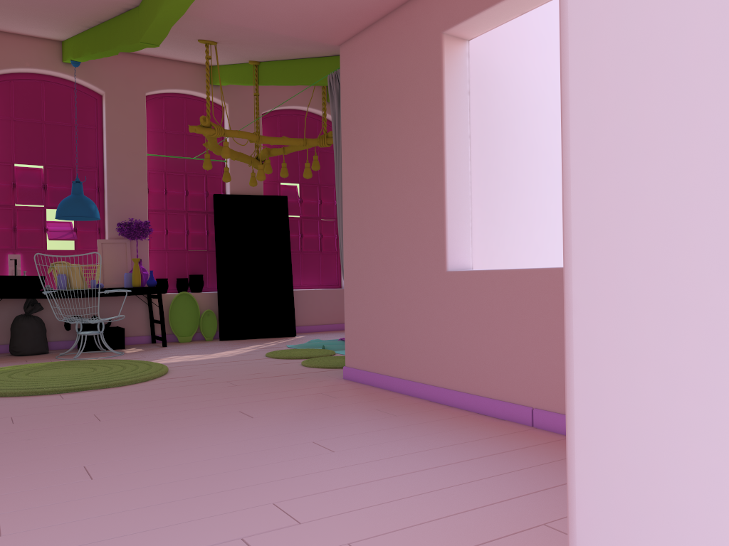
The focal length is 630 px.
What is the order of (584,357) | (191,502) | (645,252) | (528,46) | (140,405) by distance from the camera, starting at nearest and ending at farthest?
(645,252)
(584,357)
(191,502)
(140,405)
(528,46)

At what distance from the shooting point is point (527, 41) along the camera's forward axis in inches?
192

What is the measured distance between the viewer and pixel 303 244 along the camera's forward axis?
10.6 meters

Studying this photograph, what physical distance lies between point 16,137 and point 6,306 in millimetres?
2240

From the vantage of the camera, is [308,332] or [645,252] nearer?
[645,252]

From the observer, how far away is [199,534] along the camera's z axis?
221 cm

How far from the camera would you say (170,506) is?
2.49 metres

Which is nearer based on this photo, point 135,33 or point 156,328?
point 135,33

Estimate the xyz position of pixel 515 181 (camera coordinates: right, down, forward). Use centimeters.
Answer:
(115, -75, 481)

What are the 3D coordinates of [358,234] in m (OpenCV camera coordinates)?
(-0.05, -0.38, 5.33)

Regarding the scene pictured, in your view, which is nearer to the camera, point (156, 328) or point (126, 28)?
point (126, 28)

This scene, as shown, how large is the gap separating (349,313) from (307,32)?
2.38 m

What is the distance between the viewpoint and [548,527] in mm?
2216

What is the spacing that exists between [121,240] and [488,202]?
5958 mm

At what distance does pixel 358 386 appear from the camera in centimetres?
515

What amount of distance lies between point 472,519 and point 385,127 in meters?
3.37

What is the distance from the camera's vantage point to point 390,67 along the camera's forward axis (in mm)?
4877

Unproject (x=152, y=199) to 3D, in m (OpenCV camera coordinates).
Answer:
(-3.11, -1.19, 9.28)

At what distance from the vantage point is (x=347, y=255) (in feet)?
18.0

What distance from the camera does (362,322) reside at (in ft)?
17.4

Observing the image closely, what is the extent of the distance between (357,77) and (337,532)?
13.2 feet

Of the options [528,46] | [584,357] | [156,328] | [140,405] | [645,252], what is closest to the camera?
[645,252]

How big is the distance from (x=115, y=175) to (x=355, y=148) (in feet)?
16.0
